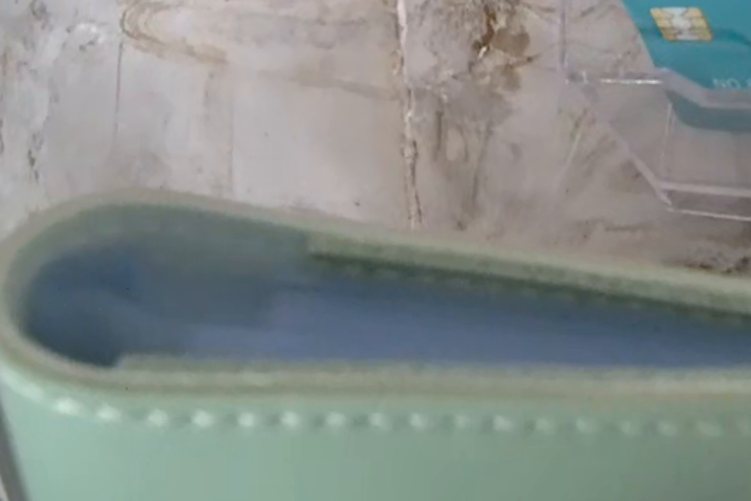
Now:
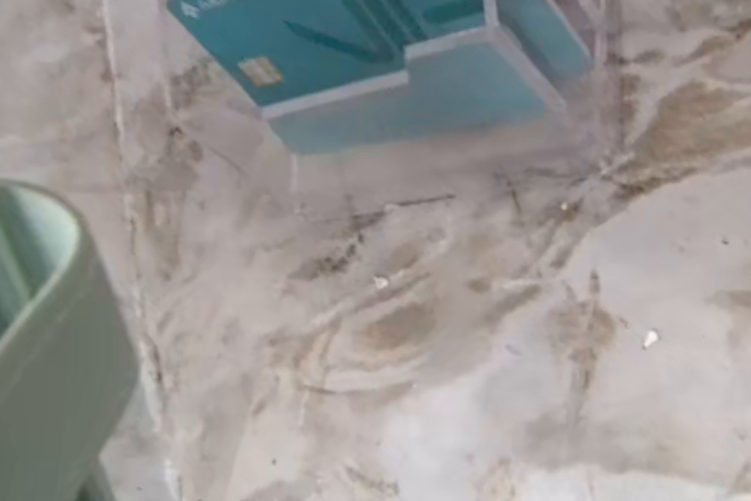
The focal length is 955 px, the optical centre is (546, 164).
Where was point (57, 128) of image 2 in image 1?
[314, 5]
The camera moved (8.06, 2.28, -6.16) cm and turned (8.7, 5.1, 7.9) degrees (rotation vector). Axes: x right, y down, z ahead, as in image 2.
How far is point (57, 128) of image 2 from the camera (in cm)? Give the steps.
In image 1: (314, 5)
Lens distortion: small, but non-square pixels can throw off triangulation
Estimated depth ~ 35.4 cm
